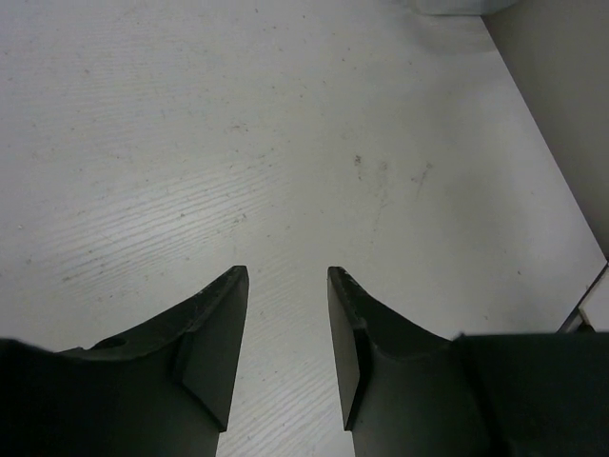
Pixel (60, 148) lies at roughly 8.6 inches from the camera.
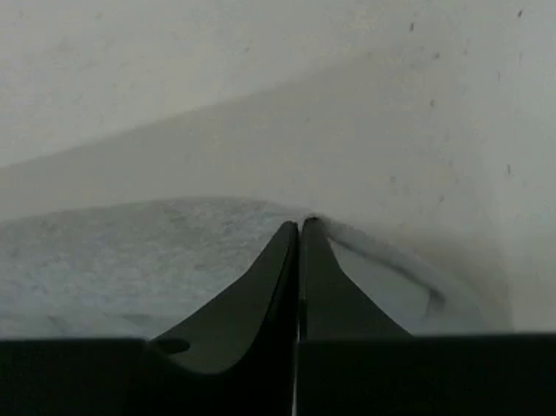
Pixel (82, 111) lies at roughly 16.8 inches from the camera.
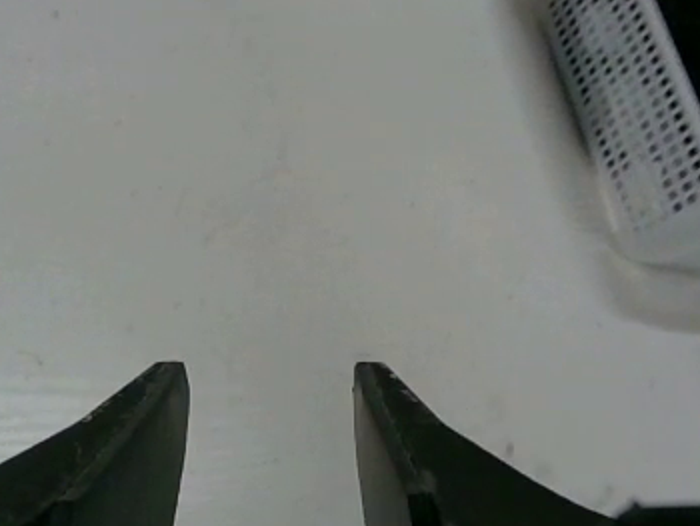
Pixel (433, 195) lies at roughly 20.2 inches from the camera.
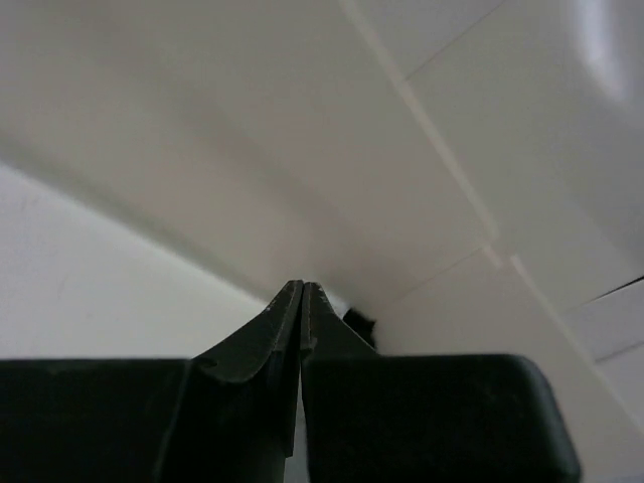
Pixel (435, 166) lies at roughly 31.0 inches from the camera.
